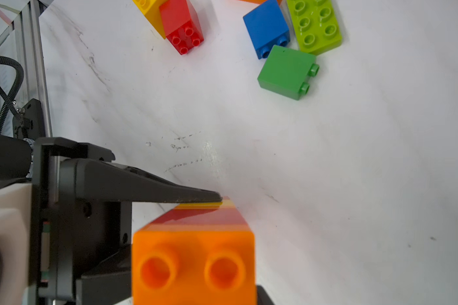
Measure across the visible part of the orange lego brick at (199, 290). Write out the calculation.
Physical size ≈ 3.3 cm
Edge pixels: (132, 291), (255, 290)
Size in pixels = √((255 − 132)² + (291 − 290)²) = 123 px
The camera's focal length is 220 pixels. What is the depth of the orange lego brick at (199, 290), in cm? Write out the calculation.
Distance from the camera = focal length × physical size / size in pixels = 220 × 3.3 / 123 = 5.9 cm
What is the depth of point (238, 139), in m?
0.213
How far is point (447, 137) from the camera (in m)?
0.150
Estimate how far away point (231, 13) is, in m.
0.233
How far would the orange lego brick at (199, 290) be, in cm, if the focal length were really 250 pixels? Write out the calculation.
Distance from the camera = focal length × physical size / size in pixels = 250 × 3.3 / 123 = 6.7 cm
